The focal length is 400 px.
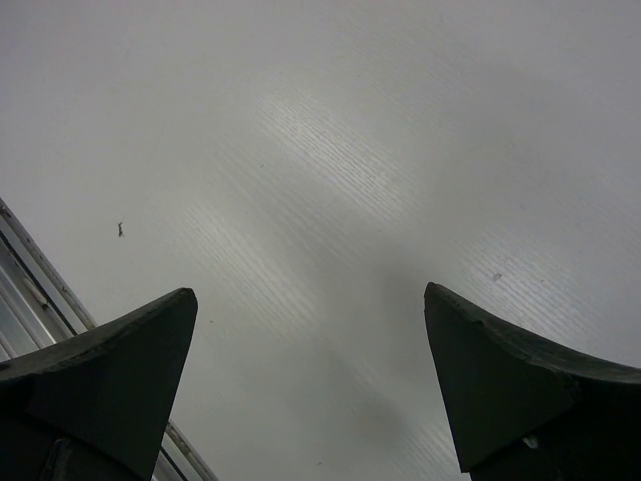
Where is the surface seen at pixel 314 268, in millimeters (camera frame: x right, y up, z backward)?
(-5, -17, -276)

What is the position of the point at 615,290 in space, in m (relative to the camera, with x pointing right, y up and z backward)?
(0.167, -0.026, -0.223)

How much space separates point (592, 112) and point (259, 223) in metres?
0.22

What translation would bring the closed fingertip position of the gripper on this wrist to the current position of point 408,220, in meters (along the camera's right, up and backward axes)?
(0.061, 0.034, -0.111)

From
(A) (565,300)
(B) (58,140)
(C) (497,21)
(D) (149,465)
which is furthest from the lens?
(B) (58,140)

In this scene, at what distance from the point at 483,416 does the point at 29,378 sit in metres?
0.10

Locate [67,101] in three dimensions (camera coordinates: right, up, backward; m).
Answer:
(-0.234, 0.130, -0.359)

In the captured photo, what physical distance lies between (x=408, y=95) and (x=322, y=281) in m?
0.14

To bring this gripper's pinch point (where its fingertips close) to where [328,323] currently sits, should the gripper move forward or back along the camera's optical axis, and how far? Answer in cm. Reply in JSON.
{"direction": "forward", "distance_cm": 12.0}

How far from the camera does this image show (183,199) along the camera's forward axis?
0.31 meters

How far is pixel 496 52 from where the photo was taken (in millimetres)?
254

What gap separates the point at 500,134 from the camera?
248mm

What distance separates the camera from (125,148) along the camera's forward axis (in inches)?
13.14

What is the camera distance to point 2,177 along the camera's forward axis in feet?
1.23

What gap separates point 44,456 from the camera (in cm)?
6.9

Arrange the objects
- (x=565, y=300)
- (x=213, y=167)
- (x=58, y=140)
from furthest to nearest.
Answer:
(x=58, y=140) > (x=213, y=167) > (x=565, y=300)

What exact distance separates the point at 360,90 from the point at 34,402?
262mm

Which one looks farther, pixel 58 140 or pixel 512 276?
pixel 58 140

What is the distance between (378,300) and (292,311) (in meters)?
0.06

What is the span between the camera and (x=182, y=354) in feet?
0.44

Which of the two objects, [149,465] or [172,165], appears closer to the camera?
[149,465]

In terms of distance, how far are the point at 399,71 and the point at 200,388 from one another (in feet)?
0.88

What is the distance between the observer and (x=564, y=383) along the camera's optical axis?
6.2 cm

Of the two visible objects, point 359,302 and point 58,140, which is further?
point 58,140

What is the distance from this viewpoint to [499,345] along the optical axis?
0.285 feet

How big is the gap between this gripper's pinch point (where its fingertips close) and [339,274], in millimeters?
122

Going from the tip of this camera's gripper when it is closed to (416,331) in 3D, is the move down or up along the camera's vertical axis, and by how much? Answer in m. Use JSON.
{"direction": "down", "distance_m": 0.037}
